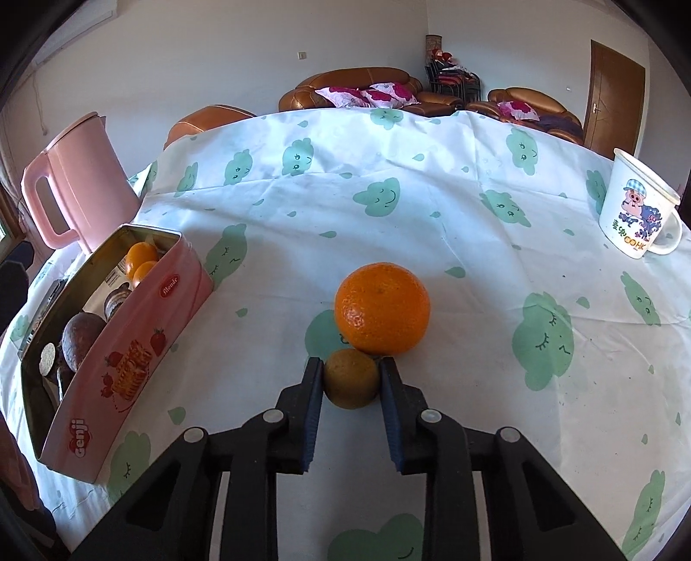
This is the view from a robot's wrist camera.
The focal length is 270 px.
Depth ordering question: the tablecloth at pixel (432, 215) in front of the pink tin at pixel (129, 345) relative to the camera?
Answer:
No.
Estimate the camera's range to the small brownish fruit at pixel (351, 380). Tell me briefly.
Answer:
Along the camera's viewing axis, the small brownish fruit at pixel (351, 380) is 4 inches out.
How far off is the surface at (179, 255) from whoever took this picture? Tell me briefly.
Answer:
Seen from the camera, the surface at (179, 255) lies at a depth of 6 inches.
Find the distance between the surface at (343, 402) and the camera. Tell me briefly.
Answer:
The camera sees the surface at (343, 402) at a depth of 4 inches.
Quick one: depth of the surface at (150, 442)? Tell me briefly.
Answer:
From the lens, the surface at (150, 442) is about 4 inches away.
